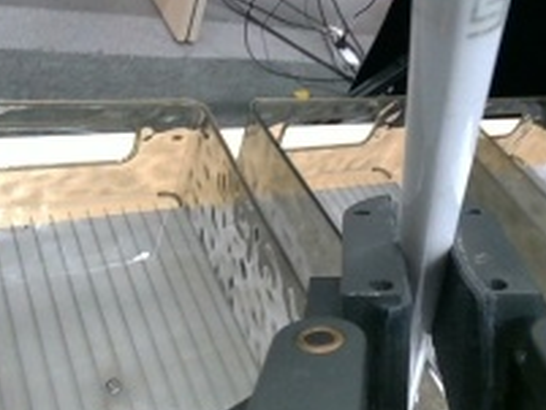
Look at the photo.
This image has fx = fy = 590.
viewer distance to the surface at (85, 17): 5.6 ft.
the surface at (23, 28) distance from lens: 5.2 ft.
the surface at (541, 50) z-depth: 4.2 ft.
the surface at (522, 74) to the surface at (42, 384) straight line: 4.3 ft.
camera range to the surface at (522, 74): 4.4 ft.
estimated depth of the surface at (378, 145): 1.5 ft.
